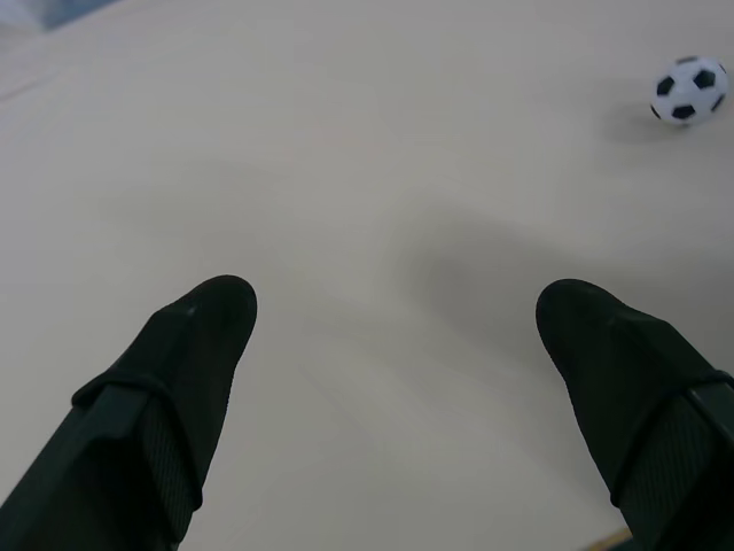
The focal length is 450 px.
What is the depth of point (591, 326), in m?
0.083
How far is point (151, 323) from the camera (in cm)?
7.3
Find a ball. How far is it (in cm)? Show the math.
Location: (689, 90)
Edges: (668, 72), (713, 112)
Size in pixels = sqrt((713 - 668)^2 + (112 - 72)^2) = 60 px
Actual size: about 2.2 cm
Depth = focal length * actual size / size in pixels = 450 * 2.2 / 60 = 16.5 cm
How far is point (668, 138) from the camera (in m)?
0.161
